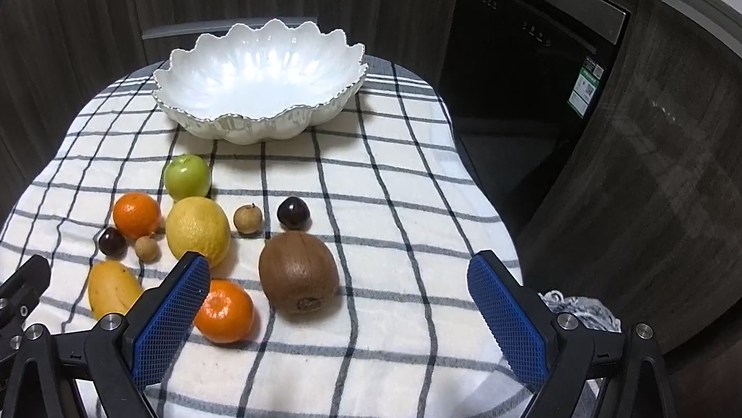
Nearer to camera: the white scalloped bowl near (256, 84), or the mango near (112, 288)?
mango

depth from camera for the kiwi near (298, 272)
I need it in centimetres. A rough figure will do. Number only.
20

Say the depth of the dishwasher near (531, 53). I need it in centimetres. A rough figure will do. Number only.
49

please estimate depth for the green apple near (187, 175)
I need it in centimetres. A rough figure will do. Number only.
27

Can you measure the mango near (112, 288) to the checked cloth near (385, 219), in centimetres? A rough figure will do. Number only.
25

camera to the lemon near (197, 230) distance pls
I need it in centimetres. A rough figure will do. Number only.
22

